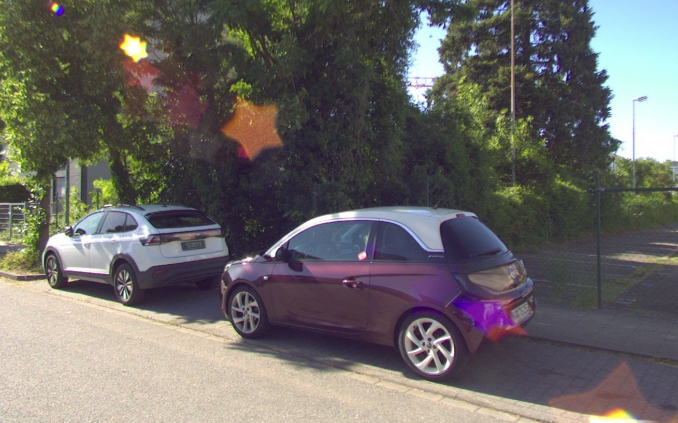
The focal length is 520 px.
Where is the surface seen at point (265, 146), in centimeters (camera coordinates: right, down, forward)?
(-172, -149, 1194)

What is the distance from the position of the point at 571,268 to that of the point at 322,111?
6.40 metres

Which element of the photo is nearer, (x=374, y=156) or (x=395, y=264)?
(x=395, y=264)

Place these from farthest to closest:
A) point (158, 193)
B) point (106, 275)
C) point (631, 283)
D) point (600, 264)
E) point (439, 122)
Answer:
point (439, 122) > point (158, 193) > point (631, 283) > point (106, 275) > point (600, 264)

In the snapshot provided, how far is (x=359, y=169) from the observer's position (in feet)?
43.7

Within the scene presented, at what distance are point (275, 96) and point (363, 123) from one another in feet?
7.01

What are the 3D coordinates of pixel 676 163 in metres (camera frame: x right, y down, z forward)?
(40.40, -5.72, 64.98)

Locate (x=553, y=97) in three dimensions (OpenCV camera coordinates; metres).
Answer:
(11.23, -5.84, 27.90)

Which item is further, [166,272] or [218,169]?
[218,169]

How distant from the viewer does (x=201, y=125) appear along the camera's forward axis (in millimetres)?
13944

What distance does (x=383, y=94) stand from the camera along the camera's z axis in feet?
43.1

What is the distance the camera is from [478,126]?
623 inches

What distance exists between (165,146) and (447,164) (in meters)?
8.59

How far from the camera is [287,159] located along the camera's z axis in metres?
11.4

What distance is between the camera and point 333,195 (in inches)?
414

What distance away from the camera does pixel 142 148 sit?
13.9 m

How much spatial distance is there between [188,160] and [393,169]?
5221 mm

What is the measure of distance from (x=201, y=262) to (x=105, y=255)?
160 centimetres

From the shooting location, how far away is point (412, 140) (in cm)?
1571

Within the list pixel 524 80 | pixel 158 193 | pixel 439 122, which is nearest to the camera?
pixel 158 193

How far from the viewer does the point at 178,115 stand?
13.7m

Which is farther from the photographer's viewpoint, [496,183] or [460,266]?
[496,183]

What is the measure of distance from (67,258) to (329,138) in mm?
5554
